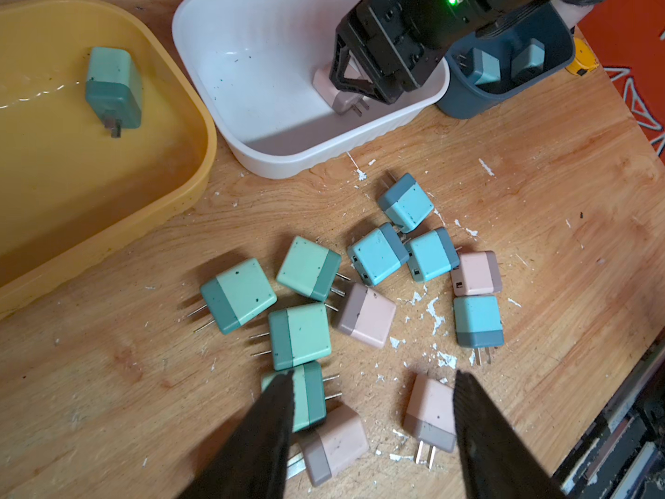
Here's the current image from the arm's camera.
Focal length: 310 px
1. How far must you still advance to be level with the mint green plug at pixel (311, 394) in centimeters?
roughly 9.3 centimetres
2. fingertips to the dark blue bin at pixel (475, 103), forward component along the gripper's axis only in centimeters?
roughly 31.5 centimetres
3. What distance along the pointing axis separates the jaws from the outer pink plug at pixel (431, 407) in centimeters?
roughly 10.6 centimetres
4. Need depth of the yellow bin at pixel (61, 209) from the camera. [centimeters]
roughly 24.0 centimetres
5. Is it a move to the right to line the TCP up with the mint green plug at pixel (311, 394)?
no
6. Could you tell me how far to the left or right the outer pink plug at pixel (431, 407) is from the fingers in centimeters?
right by 5.2 centimetres
7. How far away from the viewer does the loose plugs sit in centimeters?
roughly 29.4 centimetres
8. Is the gripper pointing at the loose plugs tightly enough, meaning within 4.3 centimetres?
no
